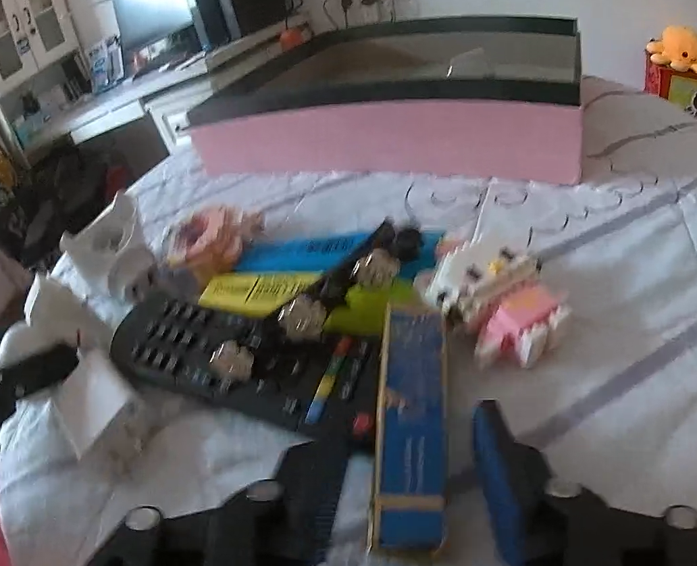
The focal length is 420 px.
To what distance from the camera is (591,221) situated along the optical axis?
17.0 cm

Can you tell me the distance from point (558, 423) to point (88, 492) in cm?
18.3

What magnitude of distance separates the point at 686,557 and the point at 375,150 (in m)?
0.239

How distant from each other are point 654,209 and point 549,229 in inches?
2.40

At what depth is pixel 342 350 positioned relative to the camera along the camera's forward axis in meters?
0.146

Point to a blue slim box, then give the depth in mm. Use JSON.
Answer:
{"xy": [412, 427], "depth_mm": 104}

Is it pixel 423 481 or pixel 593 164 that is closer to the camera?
pixel 423 481

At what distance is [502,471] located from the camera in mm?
78

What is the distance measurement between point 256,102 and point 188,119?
75mm

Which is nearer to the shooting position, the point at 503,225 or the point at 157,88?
the point at 503,225

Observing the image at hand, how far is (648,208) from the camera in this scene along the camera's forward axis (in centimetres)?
16.5

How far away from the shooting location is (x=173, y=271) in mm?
201

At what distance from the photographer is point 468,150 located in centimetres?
21.2

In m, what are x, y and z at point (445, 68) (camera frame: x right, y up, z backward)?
(0.091, 0.219, -0.374)

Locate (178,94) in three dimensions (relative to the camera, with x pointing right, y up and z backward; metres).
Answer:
(-0.484, 0.520, -1.004)

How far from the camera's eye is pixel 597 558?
1.89 inches

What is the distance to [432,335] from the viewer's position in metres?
0.124
